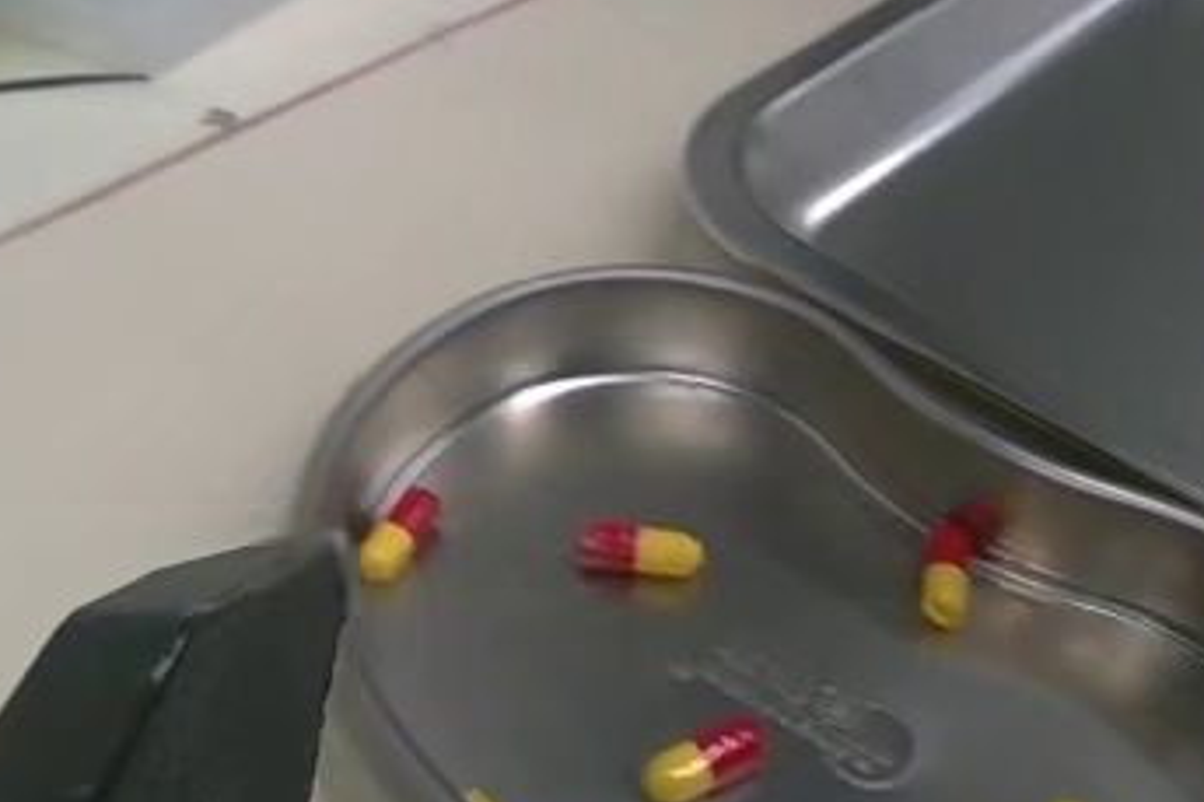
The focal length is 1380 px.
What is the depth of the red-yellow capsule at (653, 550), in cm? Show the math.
Actual span ≈ 2.1 cm
Opposite edges: (579, 545), (705, 555)
Span in pixels = √((705 - 579)² + (555 - 545)²) = 126 px
Depth = focal length × actual span / span in pixels = 1380 × 2.1 / 126 = 23.0 cm
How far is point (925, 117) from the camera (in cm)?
33.3
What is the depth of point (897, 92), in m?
0.33
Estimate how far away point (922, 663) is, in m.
0.22
